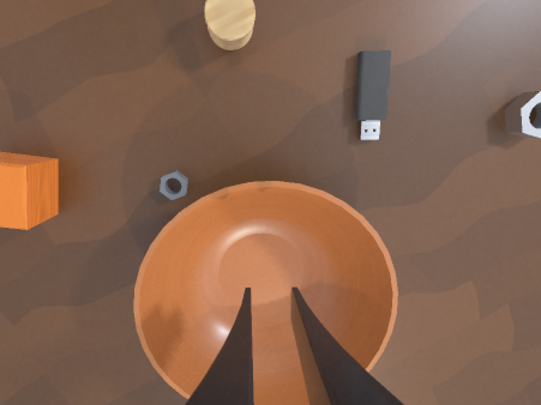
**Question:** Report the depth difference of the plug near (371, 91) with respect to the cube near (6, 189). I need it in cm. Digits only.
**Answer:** 3.5

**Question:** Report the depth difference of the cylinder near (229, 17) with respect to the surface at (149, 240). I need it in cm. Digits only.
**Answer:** -5.0

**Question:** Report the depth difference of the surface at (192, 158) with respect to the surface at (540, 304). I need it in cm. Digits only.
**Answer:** -5.1

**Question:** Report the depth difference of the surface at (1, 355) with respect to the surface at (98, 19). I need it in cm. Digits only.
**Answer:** 4.2

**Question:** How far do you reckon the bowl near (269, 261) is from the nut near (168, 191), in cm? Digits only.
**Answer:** 8.3

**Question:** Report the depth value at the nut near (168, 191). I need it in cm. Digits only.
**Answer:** 21.5

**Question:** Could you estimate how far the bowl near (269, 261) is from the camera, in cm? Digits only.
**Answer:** 23.4

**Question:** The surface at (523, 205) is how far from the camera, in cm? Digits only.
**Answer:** 24.7

